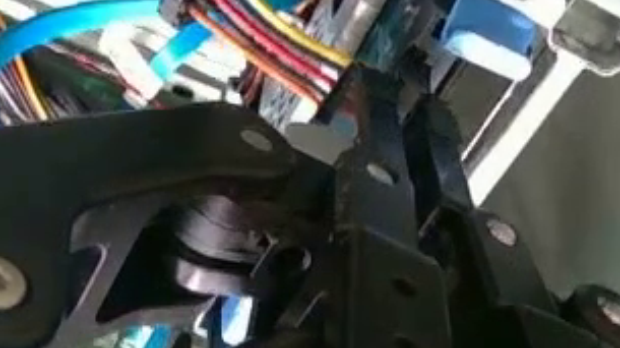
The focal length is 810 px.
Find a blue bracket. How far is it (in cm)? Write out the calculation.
Pixel: (490, 25)
Edges: (448, 13), (531, 55)
Apparent span = √((531 − 448)² + (55 − 13)²) = 93 px
Physical span ≈ 1.7 cm
Distance = focal length × physical span / apparent span = 810 × 1.7 / 93 = 14.8 cm
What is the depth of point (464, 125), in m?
0.165
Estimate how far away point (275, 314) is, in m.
0.105
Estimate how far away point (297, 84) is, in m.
0.162
